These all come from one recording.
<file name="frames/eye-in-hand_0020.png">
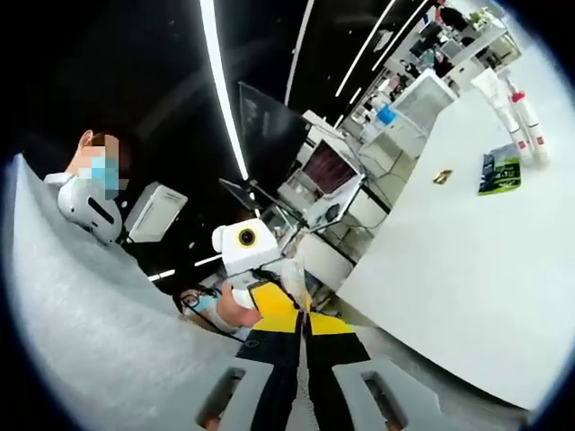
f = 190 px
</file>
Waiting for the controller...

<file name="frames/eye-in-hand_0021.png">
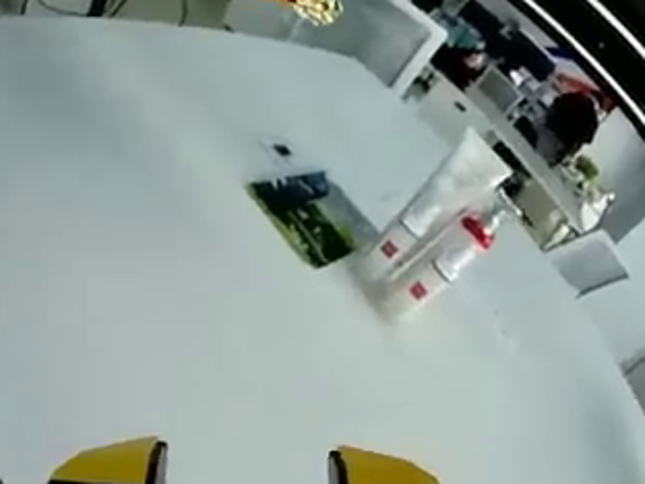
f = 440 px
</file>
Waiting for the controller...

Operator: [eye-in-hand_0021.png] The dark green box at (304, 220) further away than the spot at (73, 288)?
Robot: Yes
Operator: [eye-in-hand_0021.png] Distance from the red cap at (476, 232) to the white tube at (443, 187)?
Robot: 0.2 feet
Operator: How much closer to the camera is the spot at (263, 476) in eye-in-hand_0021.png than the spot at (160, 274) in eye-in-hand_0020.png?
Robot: 10.7 feet
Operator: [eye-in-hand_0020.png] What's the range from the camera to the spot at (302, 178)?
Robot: 18.3 feet
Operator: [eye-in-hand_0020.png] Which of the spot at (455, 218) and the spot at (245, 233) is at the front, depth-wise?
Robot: The spot at (245, 233)
